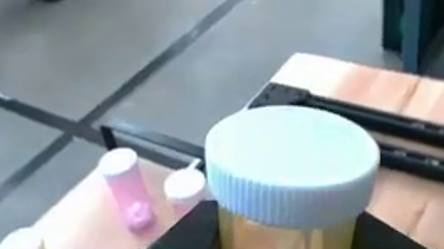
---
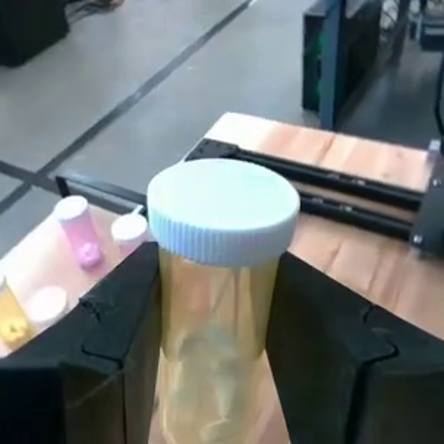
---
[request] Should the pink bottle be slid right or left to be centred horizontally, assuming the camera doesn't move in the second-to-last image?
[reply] Right.
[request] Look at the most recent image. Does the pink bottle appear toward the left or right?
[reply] Left.
